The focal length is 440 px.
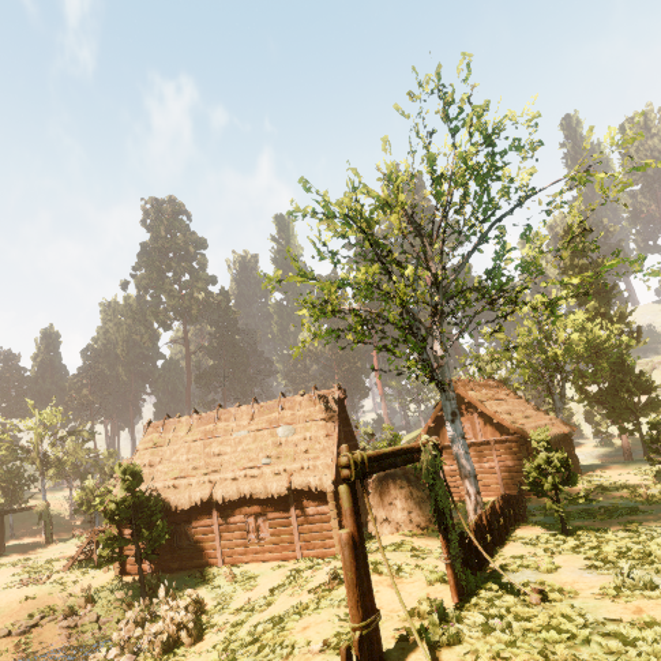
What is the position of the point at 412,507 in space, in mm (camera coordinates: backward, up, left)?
(-18714, -7868, -3510)

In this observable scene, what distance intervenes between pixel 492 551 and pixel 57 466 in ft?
154

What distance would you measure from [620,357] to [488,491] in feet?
57.5

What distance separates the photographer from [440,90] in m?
14.9

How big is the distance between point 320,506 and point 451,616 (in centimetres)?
1151

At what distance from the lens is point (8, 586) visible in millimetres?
20945

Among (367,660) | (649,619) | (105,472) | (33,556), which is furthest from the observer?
(105,472)

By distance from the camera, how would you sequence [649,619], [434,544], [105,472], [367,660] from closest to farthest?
[367,660]
[649,619]
[434,544]
[105,472]

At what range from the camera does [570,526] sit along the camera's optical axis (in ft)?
56.6

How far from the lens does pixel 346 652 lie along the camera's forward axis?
19.6 feet

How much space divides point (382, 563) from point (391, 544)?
2.82 metres

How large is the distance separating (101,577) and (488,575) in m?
19.9

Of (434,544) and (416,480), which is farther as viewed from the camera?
(416,480)

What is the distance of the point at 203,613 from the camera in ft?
50.9

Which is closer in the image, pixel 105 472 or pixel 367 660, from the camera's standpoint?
pixel 367 660

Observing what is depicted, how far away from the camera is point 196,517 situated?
2026cm

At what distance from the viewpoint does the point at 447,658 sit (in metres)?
7.09

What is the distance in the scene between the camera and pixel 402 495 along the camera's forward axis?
18965 mm

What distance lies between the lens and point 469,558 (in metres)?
10.7

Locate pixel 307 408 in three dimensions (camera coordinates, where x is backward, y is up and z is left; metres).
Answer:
(-23.52, -4.41, 1.35)

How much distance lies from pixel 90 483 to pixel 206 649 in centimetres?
2787

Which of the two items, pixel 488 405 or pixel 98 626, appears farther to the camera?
pixel 488 405

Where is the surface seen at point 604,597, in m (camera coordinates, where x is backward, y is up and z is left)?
(-8.63, -5.37, -5.40)
